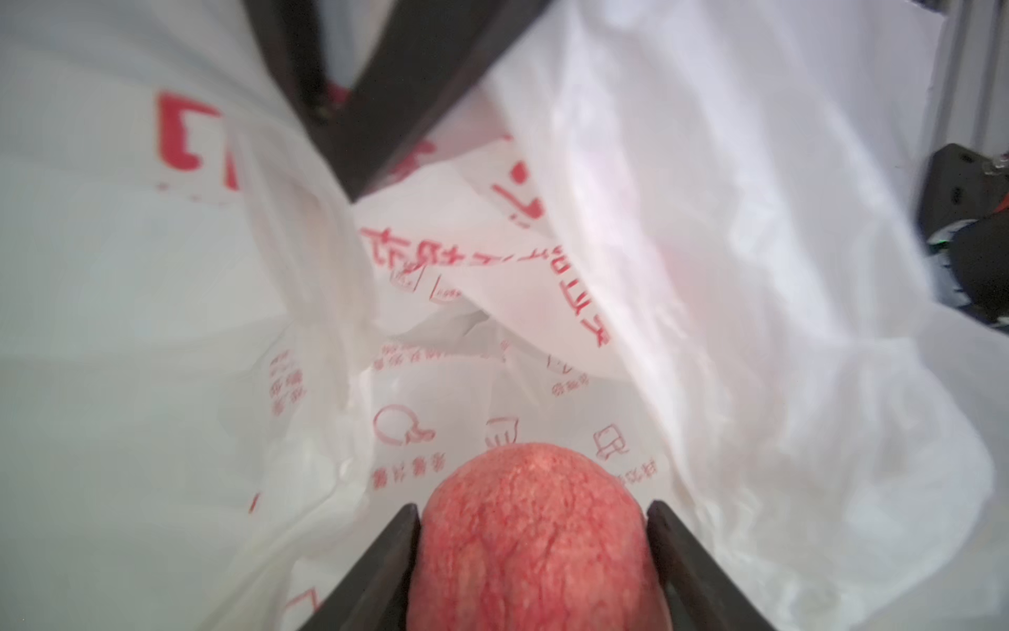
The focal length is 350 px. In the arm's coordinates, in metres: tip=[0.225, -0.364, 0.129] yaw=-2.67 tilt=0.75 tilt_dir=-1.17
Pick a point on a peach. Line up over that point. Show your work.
Peach: at (532, 546)
Where the gripper would land: (521, 517)
Offset right in the picture ≈ 0.001 m
Offset up in the picture ≈ 0.000 m
Picture right, in the arm's axes = (cos(yaw), sin(yaw)) = (cos(-2.67), sin(-2.67)) = (-0.891, -0.454)
Picture up, in the arm's axes = (-sin(yaw), cos(yaw)) = (0.454, -0.891)
Move = offset right * picture right + offset up * picture up = 0.001 * (-0.891, -0.454) + 0.000 * (0.454, -0.891) = (-0.001, 0.000) m
Goal = tip + move = (0.225, -0.364) + (-0.001, 0.000) = (0.224, -0.364) m
Distance to move = sqrt((-0.001)^2 + 0.000^2) = 0.001 m
Already lined up (within 0.02 m)? 0.001 < 0.02, so yes
